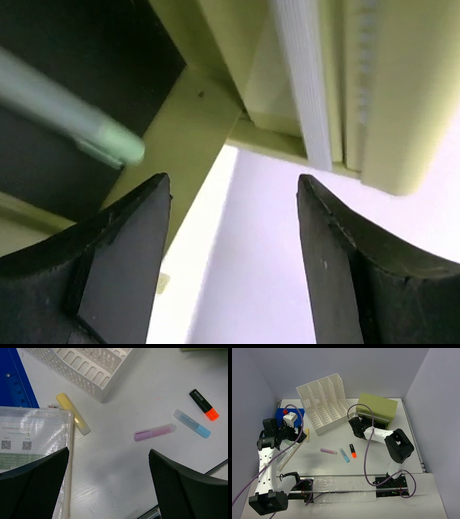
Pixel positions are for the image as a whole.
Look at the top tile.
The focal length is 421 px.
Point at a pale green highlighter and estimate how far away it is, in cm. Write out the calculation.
Position in the image: (34, 101)
Edges: (22, 114), (46, 77)
Size in the image = √((46 - 22)² + (114 - 77)²) = 44 px
True size ≈ 1.8 cm
Depth = focal length × true size / size in the image = 421 × 1.8 / 44 = 17.2 cm
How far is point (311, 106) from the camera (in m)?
0.18
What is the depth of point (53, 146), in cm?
20.1
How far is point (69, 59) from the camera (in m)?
0.19
